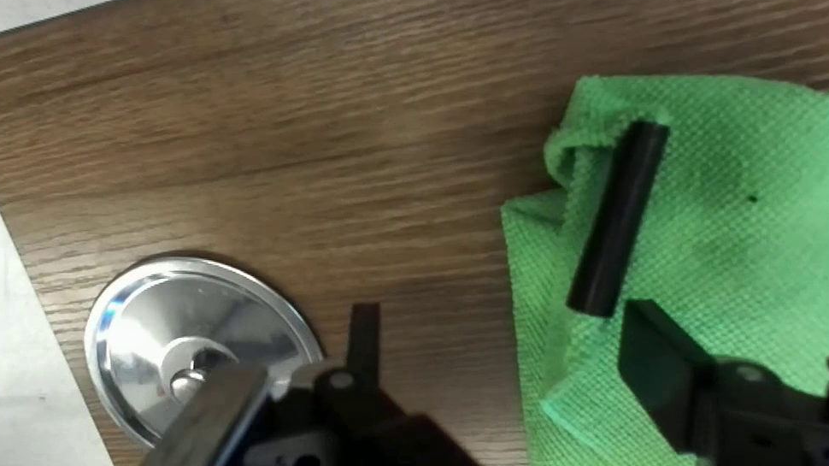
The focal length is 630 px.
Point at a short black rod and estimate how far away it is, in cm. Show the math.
Location: (618, 216)
Endpoints: (587, 314), (648, 122)
Size in pixels = √((648 - 587)² + (314 - 122)²) = 201 px
Actual size ≈ 5.4 cm
Depth = focal length · actual size / size in pixels = 630 · 5.4 / 201 = 16.9 cm
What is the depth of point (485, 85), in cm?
19.6
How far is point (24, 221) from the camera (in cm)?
24.7
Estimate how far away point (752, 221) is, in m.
0.168
